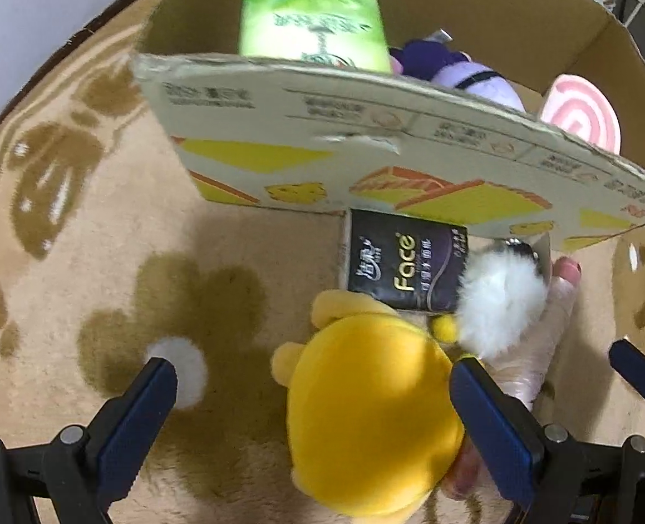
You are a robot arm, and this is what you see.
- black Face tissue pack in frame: Yep
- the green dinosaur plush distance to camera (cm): No green dinosaur plush visible
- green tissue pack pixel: (x=312, y=13)
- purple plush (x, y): (x=462, y=74)
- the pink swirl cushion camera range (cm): 13.8
